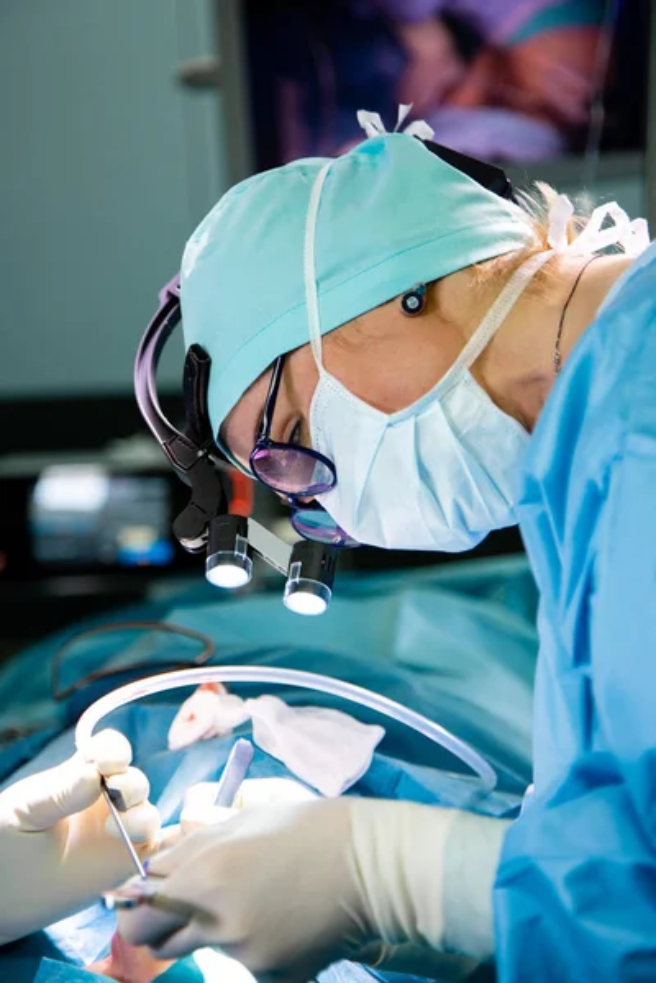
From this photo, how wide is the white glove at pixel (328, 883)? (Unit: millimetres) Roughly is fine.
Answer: Approximately 85 mm.
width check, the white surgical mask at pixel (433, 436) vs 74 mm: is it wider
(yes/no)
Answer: Yes.
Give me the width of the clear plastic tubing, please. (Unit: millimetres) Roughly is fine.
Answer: Approximately 12 mm.
